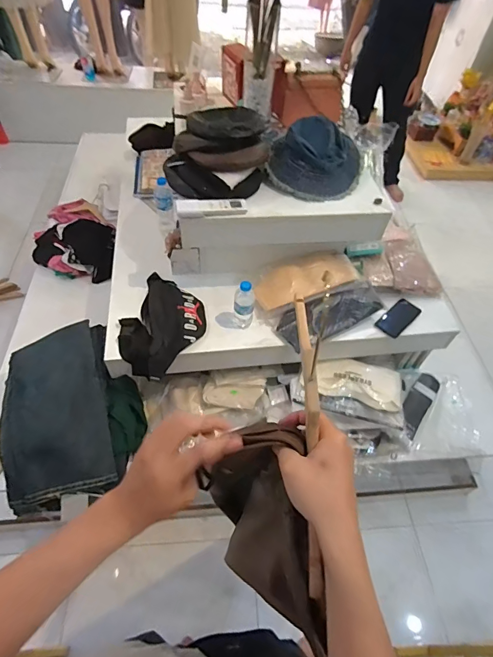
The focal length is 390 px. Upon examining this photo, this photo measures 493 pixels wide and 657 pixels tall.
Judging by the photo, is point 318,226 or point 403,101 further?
point 403,101

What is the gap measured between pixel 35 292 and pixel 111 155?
1.025m

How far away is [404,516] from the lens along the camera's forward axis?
1410mm

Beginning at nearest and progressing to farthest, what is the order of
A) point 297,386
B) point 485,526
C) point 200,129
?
point 200,129
point 297,386
point 485,526

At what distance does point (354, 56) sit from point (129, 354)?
7.453ft

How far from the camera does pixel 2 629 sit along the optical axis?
0.332 m

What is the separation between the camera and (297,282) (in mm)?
1178

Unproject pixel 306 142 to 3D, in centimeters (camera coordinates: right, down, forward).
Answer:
(16.4, -51.2, 106.8)

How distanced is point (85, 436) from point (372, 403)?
83.5 centimetres

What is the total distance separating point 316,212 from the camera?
1.080 metres

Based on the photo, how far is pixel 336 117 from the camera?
1.317 metres

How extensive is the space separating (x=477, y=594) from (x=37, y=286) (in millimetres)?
1983

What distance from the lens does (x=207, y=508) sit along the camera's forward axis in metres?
1.319

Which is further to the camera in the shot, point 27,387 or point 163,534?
point 163,534

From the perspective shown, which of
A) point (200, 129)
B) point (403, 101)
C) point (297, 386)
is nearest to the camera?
point (200, 129)

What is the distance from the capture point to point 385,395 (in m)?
1.189

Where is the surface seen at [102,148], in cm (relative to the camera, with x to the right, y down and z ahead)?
(-81.7, -101.9, 219.7)

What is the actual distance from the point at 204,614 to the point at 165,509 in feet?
3.384

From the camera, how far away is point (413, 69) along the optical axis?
2102 mm

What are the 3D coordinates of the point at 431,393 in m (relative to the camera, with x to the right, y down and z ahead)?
(0.659, 0.232, 1.385)

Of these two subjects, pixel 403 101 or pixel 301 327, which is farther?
pixel 403 101

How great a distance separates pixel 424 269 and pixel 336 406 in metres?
0.550

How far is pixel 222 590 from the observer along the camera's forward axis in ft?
3.900
